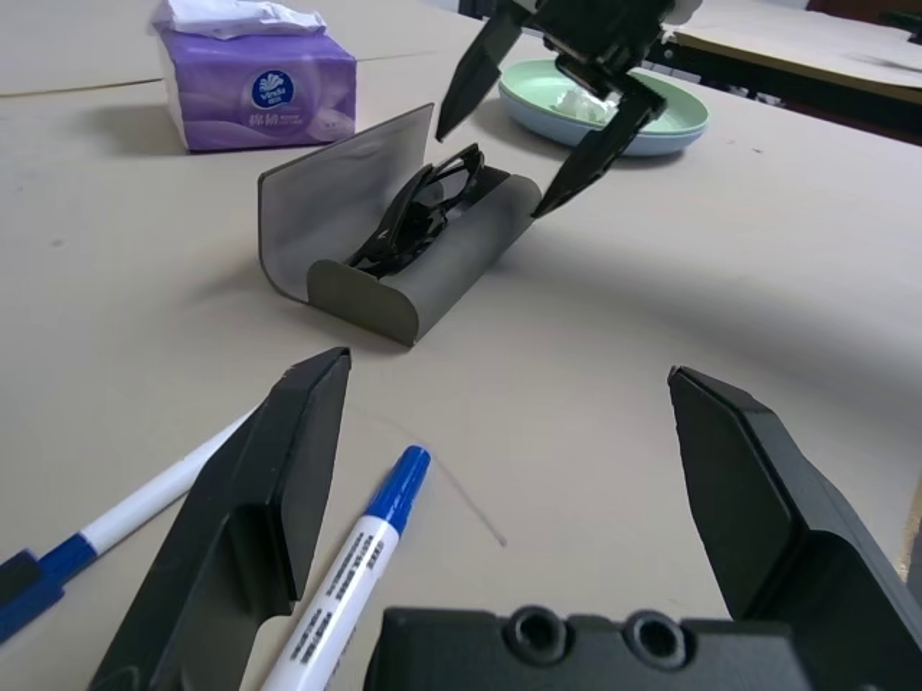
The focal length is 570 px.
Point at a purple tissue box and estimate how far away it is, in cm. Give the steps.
Location: (258, 89)
Edge pixels: (255, 147), (258, 35)
Apparent size = sqrt((258 - 255)^2 + (147 - 35)^2) = 112 px
Real size: about 7.5 cm
Distance = focal length * real size / apparent size = 570 * 7.5 / 112 = 38.2 cm
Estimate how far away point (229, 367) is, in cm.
23.8
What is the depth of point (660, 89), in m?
0.585
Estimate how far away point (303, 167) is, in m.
0.267
